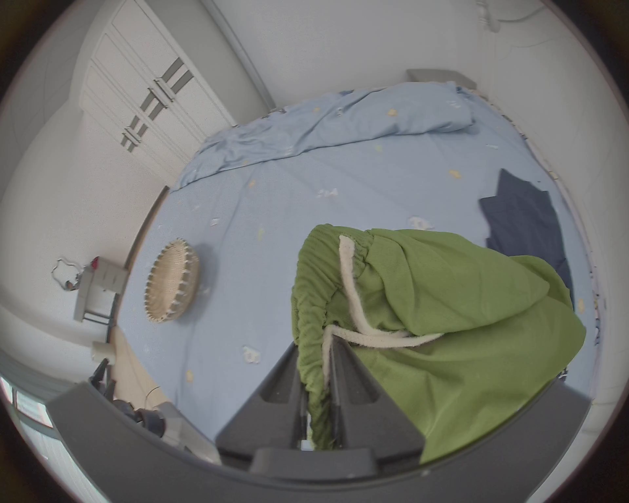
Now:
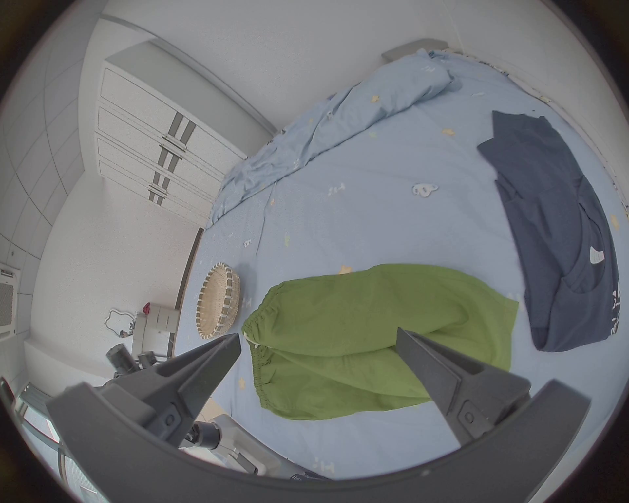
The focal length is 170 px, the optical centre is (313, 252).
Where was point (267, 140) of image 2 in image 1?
[262, 114]
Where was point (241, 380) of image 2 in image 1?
[189, 372]
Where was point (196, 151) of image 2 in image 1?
[184, 104]
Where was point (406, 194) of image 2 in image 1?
[398, 223]
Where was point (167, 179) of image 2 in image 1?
[145, 126]
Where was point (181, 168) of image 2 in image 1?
[162, 118]
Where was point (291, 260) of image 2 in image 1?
[261, 257]
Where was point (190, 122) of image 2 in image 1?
[188, 72]
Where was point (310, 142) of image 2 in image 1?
[310, 133]
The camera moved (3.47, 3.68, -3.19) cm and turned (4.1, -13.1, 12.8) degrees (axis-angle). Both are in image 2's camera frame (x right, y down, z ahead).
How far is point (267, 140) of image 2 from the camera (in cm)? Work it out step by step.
Match in image 1: (262, 114)
Lens distortion: too large to triangulate
Estimated depth ≈ 137.9 cm
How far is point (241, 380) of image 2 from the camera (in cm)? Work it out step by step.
Match in image 1: (189, 372)
Lens distortion: too large to triangulate
Estimated depth ≈ 39.3 cm
